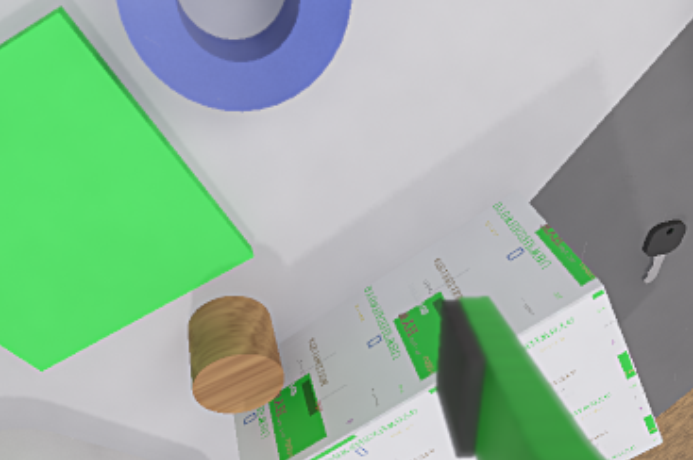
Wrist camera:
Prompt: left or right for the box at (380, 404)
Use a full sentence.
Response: To grasp the box at (380, 404), the jaws have to slide right.

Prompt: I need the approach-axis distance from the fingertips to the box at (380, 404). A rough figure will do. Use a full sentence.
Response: Moving straight along its axis, the tool tip reaches the level of the box at (380, 404) after 10 cm.

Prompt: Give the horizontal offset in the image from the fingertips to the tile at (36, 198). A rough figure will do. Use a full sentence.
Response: The off-center distance of the tile at (36, 198) from the gripper centerline is 7 cm to the left.

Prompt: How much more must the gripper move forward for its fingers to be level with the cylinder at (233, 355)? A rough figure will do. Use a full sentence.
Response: Along the tool axis, the cylinder at (233, 355) sits beyond the tool tip by 11 cm.

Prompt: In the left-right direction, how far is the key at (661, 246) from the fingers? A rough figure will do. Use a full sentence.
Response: The left/right gap between the gripper fingers and the key at (661, 246) measures 20 cm to the right.

